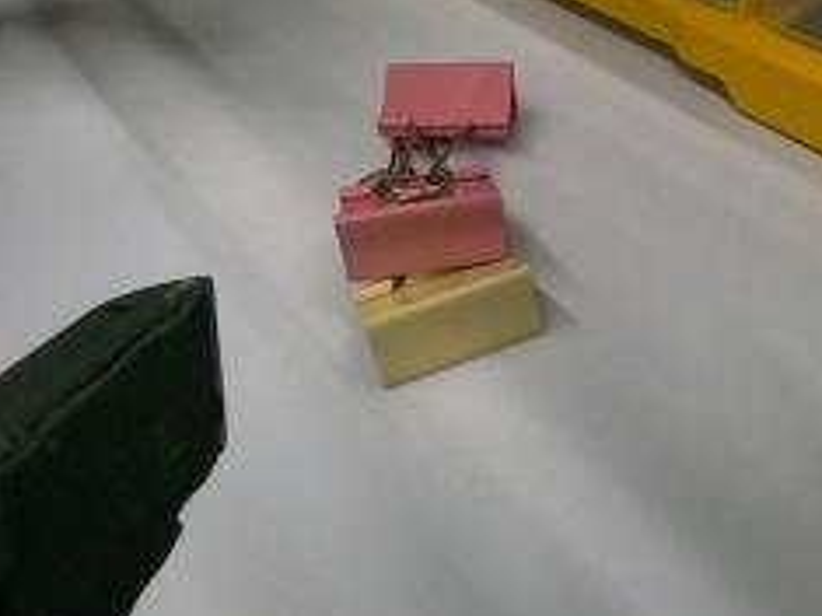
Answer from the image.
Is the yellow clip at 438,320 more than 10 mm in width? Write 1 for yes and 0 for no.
1

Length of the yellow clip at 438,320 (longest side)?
About 40 mm

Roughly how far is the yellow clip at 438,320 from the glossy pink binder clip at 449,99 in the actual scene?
About 87 mm

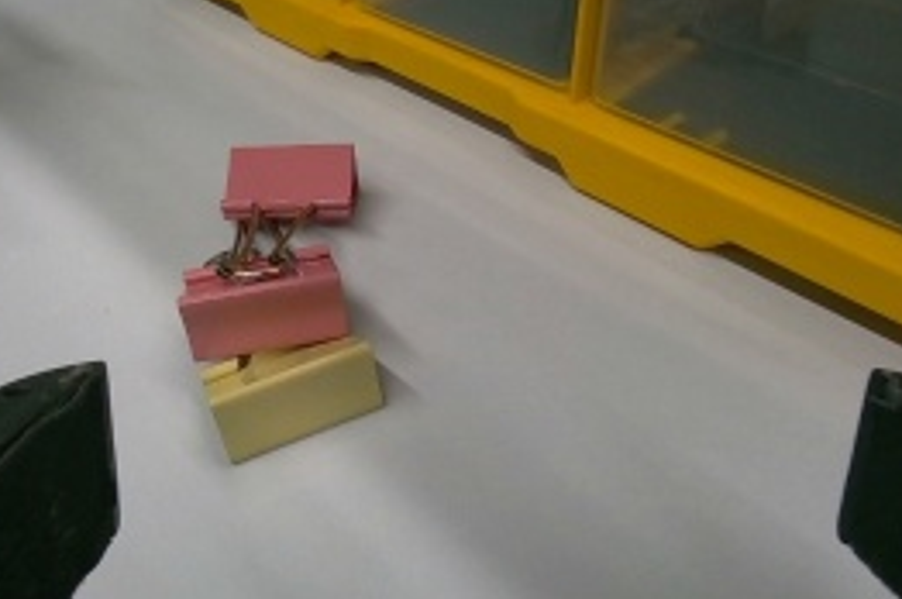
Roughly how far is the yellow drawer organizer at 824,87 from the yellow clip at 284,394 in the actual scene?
About 158 mm

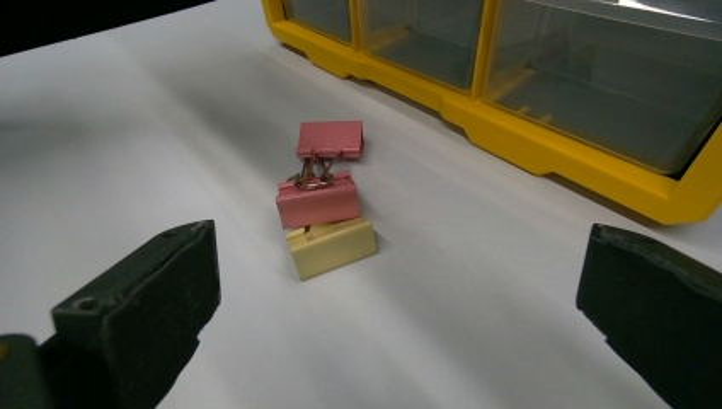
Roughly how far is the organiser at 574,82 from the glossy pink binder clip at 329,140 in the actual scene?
About 142 mm

